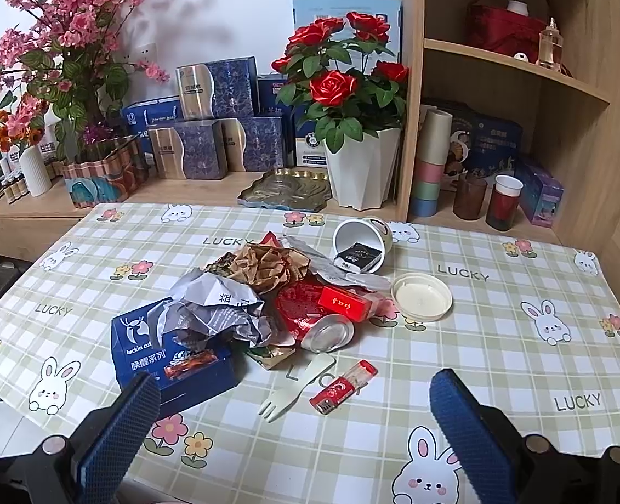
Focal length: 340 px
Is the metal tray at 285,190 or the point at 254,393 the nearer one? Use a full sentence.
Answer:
When the metal tray at 285,190 and the point at 254,393 are compared by distance to the camera, the closer is the point at 254,393.
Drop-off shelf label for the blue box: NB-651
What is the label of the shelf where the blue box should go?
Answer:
The blue box should go to the shelf labelled NB-651.
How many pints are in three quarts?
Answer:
Six pints
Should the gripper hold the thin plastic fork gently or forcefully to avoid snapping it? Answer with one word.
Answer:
Gently
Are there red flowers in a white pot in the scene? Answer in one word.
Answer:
Yes
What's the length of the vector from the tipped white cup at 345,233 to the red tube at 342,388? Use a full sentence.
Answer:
Between the tipped white cup at 345,233 and the red tube at 342,388, the distance is 9.9 in.
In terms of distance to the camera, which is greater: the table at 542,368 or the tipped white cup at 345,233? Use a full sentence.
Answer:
Of the table at 542,368 and the tipped white cup at 345,233, the more remote from the camera is the tipped white cup.
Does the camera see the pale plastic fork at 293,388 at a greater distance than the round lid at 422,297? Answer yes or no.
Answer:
No
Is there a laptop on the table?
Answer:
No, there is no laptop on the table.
